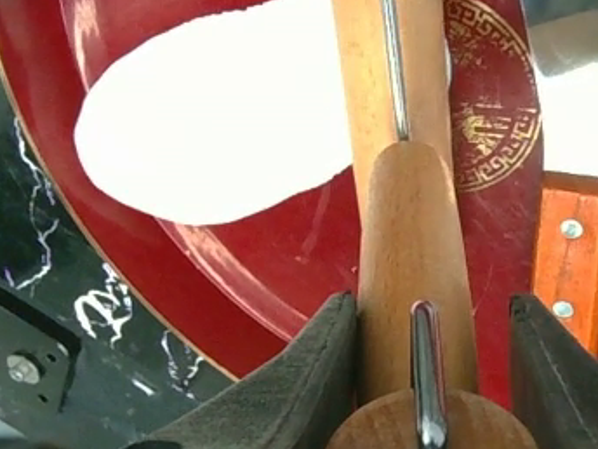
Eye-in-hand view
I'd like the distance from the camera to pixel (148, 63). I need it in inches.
10.9 inches or so.
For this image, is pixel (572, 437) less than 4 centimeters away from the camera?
No
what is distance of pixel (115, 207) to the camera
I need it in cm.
Maybe 31.4 centimeters.
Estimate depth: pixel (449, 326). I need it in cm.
Maybe 13.6 centimeters.
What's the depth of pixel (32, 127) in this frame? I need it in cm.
Its depth is about 29.8 centimeters.
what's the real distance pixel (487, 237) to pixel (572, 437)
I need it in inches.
Close to 7.2 inches.
